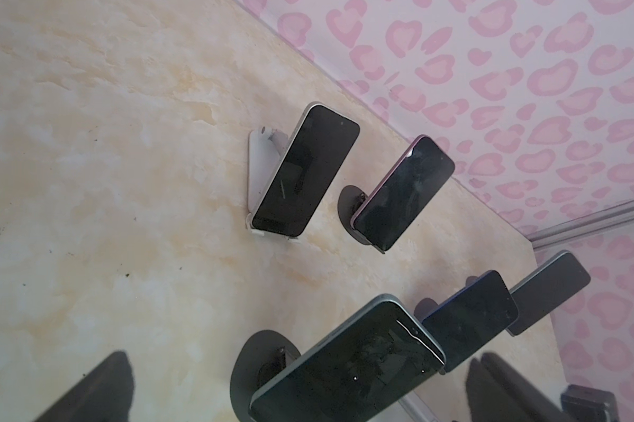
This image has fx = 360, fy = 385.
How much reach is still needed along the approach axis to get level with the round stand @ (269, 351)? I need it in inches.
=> Approximately 7.1 in.
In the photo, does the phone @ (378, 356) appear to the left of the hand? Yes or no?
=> no
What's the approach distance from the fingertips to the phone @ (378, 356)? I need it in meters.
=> Roughly 0.114 m ahead of the tips.
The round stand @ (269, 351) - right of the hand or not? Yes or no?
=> no
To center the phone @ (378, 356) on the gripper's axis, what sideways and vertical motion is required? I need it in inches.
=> Aligning the claw with the phone @ (378, 356) in the tool frame takes 2.4 in to the right and 5.7 in down.
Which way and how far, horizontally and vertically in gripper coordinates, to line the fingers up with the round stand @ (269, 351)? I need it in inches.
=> Go 1.1 in to the left and 8.8 in down.
